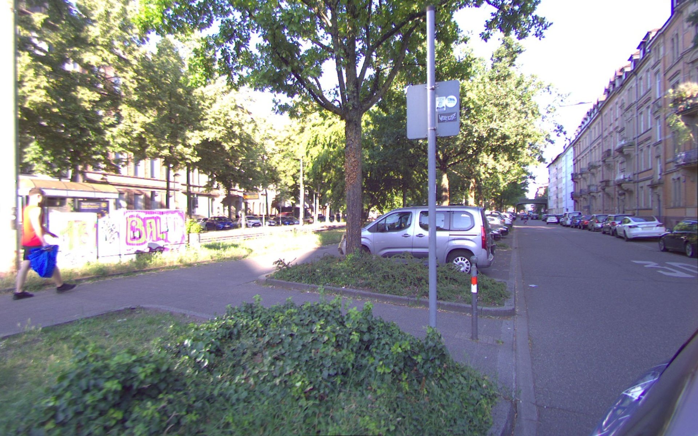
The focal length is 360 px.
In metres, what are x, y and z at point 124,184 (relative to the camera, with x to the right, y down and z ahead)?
(-22.27, -2.92, 36.53)

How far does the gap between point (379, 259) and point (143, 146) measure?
20.1m

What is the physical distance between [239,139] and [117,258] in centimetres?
1918

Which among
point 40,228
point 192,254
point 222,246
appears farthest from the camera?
point 222,246

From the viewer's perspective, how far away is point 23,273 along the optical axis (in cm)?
615

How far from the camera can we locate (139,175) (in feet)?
127

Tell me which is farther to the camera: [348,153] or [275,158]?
[275,158]

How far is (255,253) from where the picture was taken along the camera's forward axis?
41.0 ft

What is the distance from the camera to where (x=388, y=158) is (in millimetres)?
22963

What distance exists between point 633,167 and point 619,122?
28.6 ft

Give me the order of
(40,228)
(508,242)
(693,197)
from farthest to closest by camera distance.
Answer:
1. (693,197)
2. (508,242)
3. (40,228)

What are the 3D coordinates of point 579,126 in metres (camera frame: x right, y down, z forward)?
(47.48, -17.01, 72.96)

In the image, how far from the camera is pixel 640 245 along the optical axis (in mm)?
18149

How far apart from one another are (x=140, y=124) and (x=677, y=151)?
38.6m

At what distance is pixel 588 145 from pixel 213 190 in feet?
209

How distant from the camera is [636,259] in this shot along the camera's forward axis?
12345mm

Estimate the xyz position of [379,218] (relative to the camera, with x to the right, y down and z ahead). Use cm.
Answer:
(98, 12, 1009)

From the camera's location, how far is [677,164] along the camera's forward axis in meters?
28.8

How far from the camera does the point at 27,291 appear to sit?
6167 millimetres

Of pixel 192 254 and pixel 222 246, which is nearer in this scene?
pixel 192 254

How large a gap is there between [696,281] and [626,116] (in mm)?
44015

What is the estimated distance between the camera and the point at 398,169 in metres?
23.2

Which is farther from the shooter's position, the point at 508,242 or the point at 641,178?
the point at 641,178
